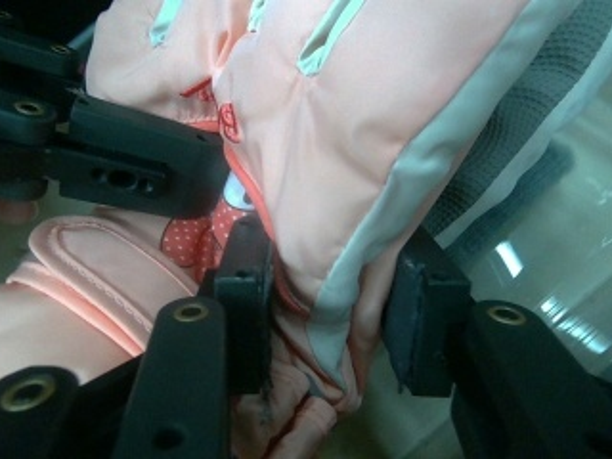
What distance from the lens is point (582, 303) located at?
158 millimetres

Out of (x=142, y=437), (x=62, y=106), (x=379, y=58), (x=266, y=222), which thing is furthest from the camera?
(x=62, y=106)

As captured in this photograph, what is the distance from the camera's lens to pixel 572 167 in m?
0.178

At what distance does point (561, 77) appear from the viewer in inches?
3.74

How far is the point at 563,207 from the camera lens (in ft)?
0.566

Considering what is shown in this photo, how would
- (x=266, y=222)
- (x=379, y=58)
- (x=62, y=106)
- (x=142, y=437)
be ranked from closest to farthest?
1. (x=142, y=437)
2. (x=379, y=58)
3. (x=266, y=222)
4. (x=62, y=106)

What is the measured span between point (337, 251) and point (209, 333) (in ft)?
0.090

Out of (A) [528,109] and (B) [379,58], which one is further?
(A) [528,109]

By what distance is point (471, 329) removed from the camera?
0.070 metres

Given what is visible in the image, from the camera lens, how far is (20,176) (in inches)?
3.15

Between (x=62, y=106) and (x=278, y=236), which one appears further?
(x=62, y=106)

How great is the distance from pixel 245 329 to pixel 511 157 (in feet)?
0.237

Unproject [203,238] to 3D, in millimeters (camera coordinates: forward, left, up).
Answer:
(102, 26, -2)

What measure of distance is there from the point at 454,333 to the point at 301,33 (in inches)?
2.42

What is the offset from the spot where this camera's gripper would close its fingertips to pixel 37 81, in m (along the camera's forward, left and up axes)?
(0.001, 0.079, 0.051)

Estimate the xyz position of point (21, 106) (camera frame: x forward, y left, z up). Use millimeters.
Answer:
(80, 57, 25)

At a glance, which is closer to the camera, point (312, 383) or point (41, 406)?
point (41, 406)

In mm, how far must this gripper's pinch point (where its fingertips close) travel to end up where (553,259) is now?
108

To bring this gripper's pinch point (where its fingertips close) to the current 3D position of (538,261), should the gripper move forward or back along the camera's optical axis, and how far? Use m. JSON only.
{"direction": "forward", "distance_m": 0.054}

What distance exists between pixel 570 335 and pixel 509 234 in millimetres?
42

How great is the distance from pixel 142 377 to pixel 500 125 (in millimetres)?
93

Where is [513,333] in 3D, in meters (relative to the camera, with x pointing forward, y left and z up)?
(0.067, -0.033, -0.016)

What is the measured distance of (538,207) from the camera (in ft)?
0.570

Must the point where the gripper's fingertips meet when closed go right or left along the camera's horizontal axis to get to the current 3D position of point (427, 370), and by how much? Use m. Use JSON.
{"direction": "right", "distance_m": 0.021}

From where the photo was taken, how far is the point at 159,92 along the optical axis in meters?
0.111

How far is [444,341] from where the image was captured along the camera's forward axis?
7.7 centimetres

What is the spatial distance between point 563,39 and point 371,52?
5.6 centimetres
